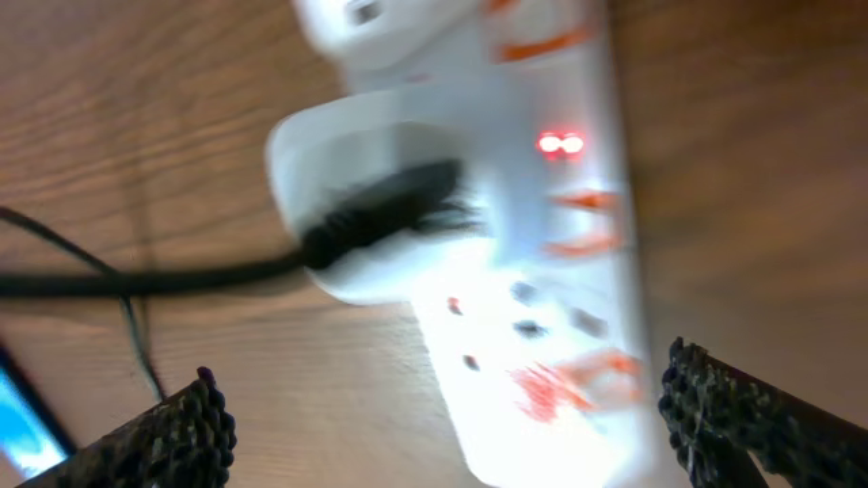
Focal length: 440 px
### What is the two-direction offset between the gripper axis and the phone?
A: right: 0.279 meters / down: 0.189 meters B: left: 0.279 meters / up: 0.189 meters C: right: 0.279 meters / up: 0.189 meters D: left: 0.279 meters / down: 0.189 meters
D

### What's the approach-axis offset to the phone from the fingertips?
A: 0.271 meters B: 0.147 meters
B

